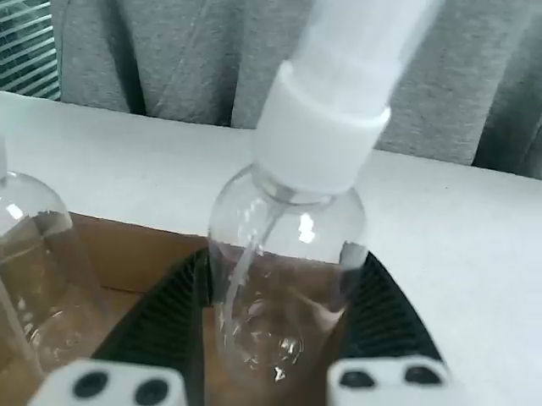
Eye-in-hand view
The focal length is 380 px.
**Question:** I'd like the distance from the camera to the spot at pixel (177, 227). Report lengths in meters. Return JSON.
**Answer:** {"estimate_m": 0.274}

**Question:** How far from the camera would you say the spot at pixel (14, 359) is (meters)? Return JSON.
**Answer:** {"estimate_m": 0.185}

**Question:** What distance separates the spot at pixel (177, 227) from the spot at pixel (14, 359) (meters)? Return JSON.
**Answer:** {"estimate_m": 0.121}

